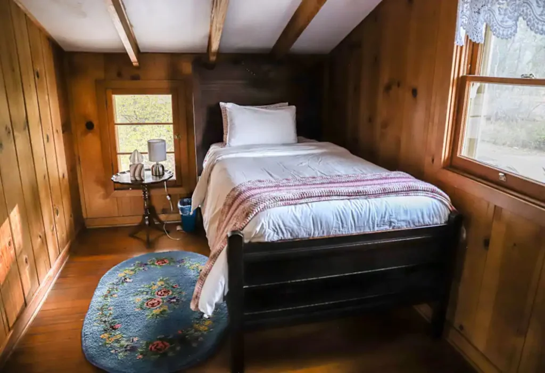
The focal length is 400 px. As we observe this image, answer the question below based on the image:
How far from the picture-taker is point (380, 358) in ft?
6.57

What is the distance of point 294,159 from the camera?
2.72 metres

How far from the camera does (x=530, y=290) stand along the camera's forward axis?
1628mm

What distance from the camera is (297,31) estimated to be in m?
2.87

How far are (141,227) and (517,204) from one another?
2.85 metres

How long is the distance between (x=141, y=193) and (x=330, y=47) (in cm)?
214

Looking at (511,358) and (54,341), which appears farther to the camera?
(54,341)

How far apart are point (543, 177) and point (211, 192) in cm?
176

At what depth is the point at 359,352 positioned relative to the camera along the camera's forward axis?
2.04 metres

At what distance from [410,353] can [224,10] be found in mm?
2167

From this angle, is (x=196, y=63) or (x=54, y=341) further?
(x=196, y=63)

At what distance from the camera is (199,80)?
3.35 meters

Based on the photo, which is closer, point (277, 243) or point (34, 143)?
point (277, 243)

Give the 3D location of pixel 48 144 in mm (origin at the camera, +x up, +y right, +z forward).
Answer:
(293, -1575, 2801)

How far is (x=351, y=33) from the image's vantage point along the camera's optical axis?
3.22 metres

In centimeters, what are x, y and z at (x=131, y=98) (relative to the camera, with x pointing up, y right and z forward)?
(76, -123, 346)

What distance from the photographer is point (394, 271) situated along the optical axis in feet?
6.32

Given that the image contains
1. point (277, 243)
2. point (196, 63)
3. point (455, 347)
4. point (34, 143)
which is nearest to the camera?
point (277, 243)

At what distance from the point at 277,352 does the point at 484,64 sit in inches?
70.4

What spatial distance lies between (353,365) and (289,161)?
129cm

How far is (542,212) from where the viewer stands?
155cm

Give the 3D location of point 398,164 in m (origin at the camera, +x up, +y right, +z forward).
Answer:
(0.15, 0.84, 2.65)

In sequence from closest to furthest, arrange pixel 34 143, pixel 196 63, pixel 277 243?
pixel 277 243 < pixel 34 143 < pixel 196 63
